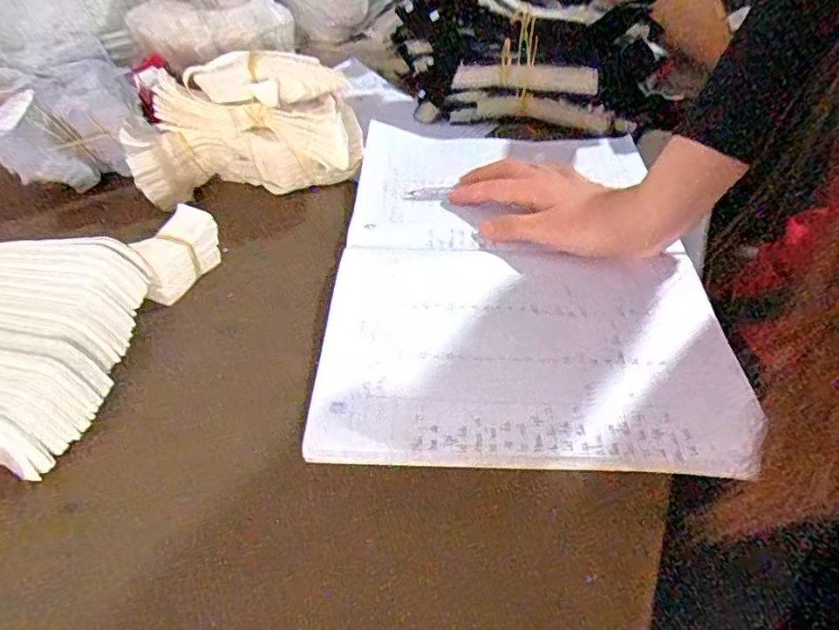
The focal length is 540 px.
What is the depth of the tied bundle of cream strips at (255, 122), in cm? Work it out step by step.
Edge pixels: (120, 142), (352, 108)
Physical size ~ 19.6 cm
Size in the image = sqrt((352 - 120)**2 + (142 - 108)**2) = 234 px
Distance = focal length * physical size / size in the image = 540 * 19.6 / 234 = 45.2 cm
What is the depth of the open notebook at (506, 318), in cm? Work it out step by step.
Edge pixels: (304, 423), (764, 423)
Physical size ~ 33.8 cm
Size in the image = 764 - 304 = 460 px
Distance = focal length * physical size / size in the image = 540 * 33.8 / 460 = 39.7 cm
